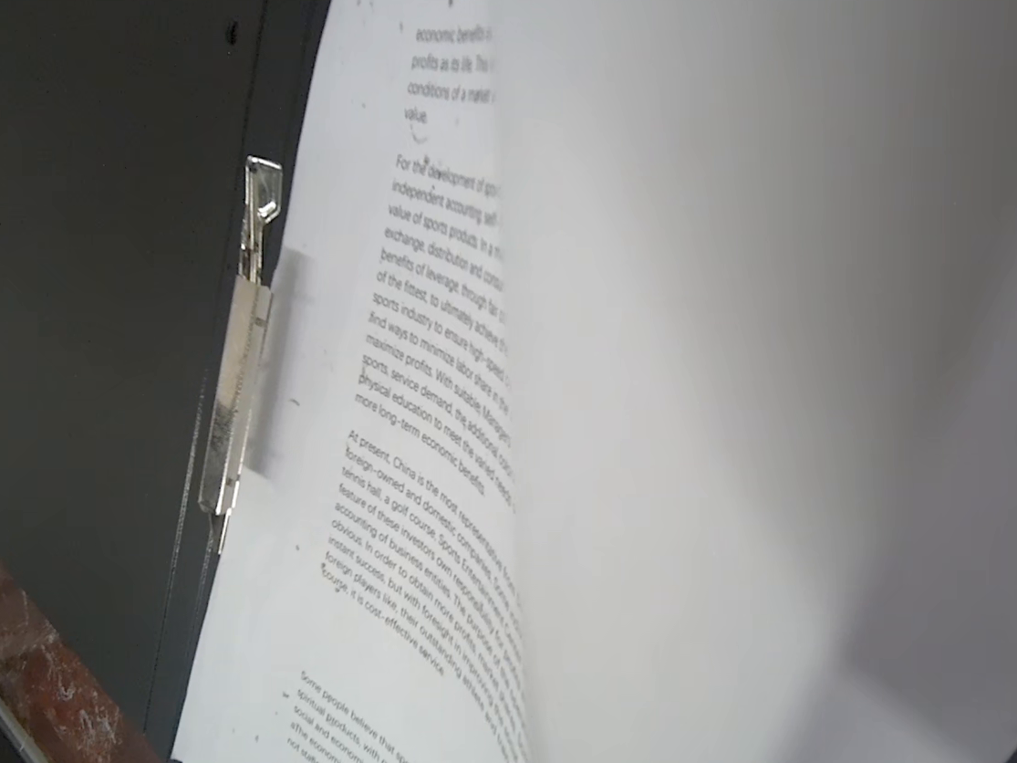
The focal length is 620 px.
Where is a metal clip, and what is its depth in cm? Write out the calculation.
Position in the image: (249, 310)
Opposite edges: (219, 514), (268, 161)
Span in pixels = sqrt((268 - 219)^2 + (514 - 161)^2) = 356 px
Physical span: about 11.3 cm
Depth = focal length * physical span / span in pixels = 620 * 11.3 / 356 = 19.7 cm
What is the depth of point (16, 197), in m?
0.288
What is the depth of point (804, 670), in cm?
13.0
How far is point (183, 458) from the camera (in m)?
0.238
